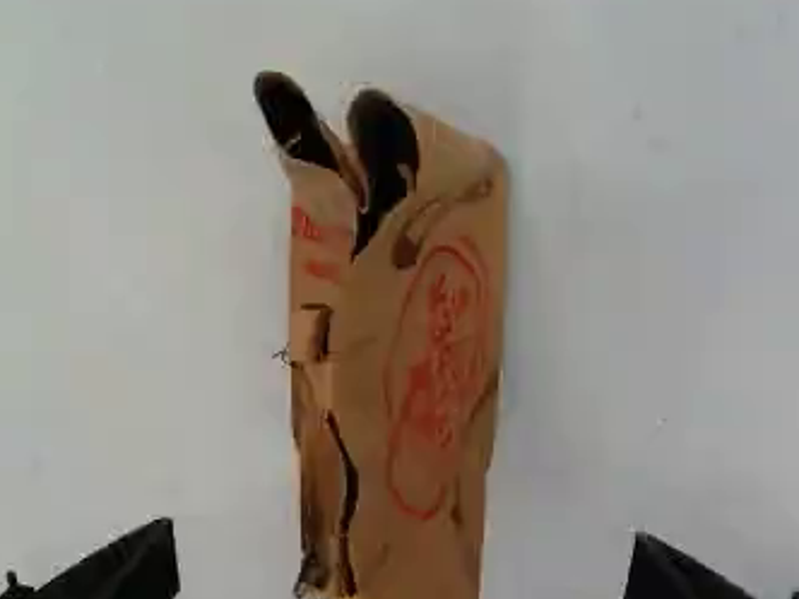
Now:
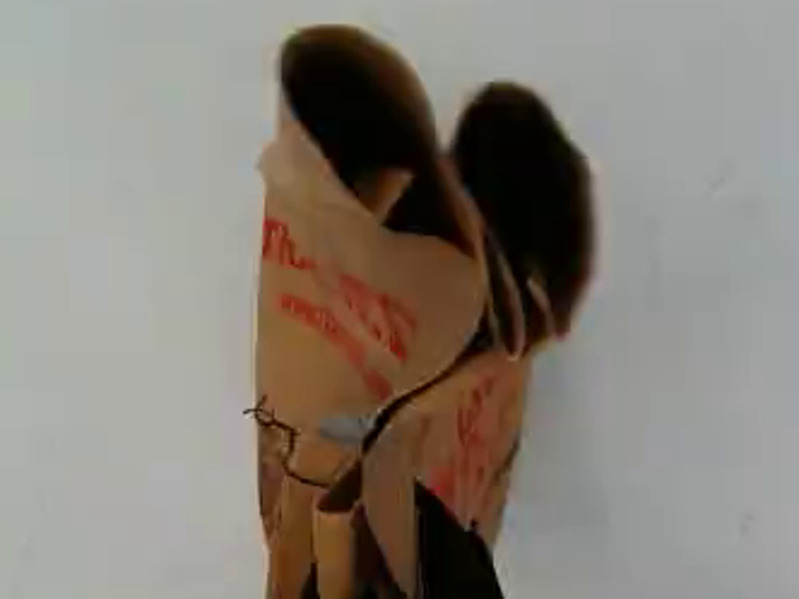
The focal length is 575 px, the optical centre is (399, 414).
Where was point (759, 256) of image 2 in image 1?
[668, 188]
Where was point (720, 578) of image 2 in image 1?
[643, 472]
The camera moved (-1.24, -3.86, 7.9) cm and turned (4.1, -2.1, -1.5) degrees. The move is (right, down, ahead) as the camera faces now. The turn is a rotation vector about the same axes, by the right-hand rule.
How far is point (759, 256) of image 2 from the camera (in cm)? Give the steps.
Match in image 1: (668, 188)
Lens distortion: small
With the camera's turn undone = (668, 188) rotated by (-4.1, 2.1, 1.5) degrees = (692, 238)
Disparity in x = 692 - 759 = -67 px
Pixels from centre = 692 - 399 = 293 px
Depth = (focal length · move right - pixels from centre · move ahead) / disparity = (575 · (-1.24) - 293 · 7.9) / (-67) = (-713 - 2314.7) / (-67) = -3027.7 / (-67) = 45.2 cm
